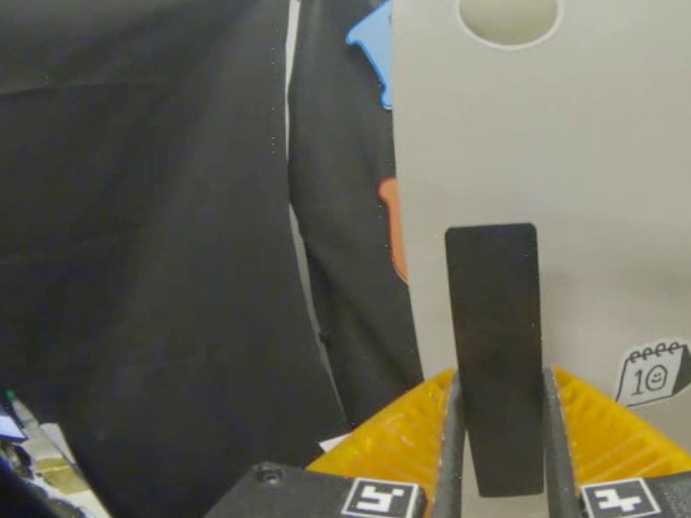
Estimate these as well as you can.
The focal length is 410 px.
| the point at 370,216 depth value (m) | 1.148 |
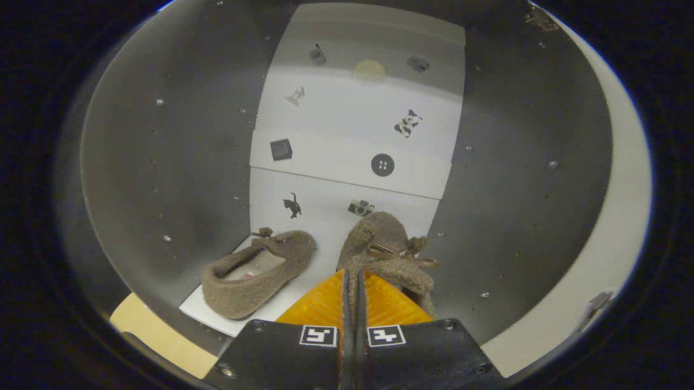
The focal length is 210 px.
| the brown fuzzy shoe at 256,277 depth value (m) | 0.194 |
